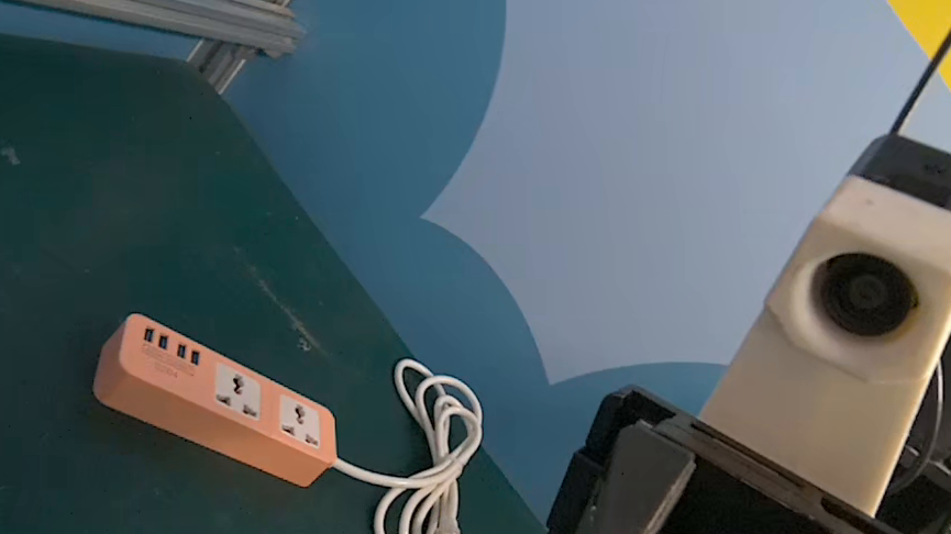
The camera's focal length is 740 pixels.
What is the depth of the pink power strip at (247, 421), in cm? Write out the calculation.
Physical size ≈ 15.5 cm
Edges: (102, 349), (333, 464)
Apparent size = √((333 − 102)² + (464 − 349)²) = 258 px
Depth = focal length × physical size ÷ apparent size = 740 × 15.5 ÷ 258 = 44.5 cm
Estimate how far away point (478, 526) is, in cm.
63.3
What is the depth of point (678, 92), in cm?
61.9
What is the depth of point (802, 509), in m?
0.184
